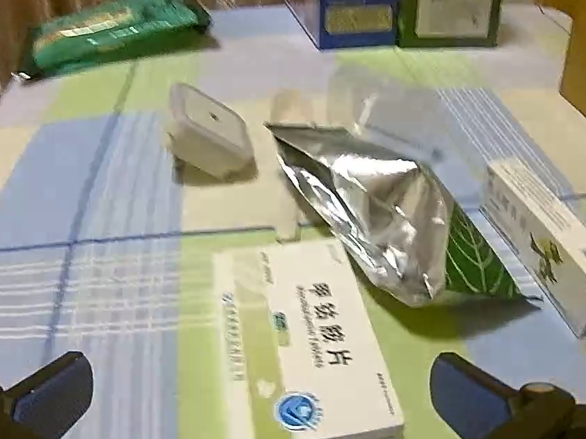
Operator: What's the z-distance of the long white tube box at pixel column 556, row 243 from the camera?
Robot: I'd estimate 25.5 cm.
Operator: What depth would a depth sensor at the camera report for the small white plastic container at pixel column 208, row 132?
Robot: Its depth is about 34.0 cm.
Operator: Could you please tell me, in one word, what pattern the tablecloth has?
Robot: Plaid
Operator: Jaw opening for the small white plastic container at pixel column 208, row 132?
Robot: roughly 6.6 cm
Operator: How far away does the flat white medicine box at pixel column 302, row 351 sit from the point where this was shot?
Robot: Close to 22.4 cm.
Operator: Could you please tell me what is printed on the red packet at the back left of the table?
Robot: The packet there is green, with pale lettering.
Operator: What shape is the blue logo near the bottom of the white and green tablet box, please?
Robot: Round, like a circle
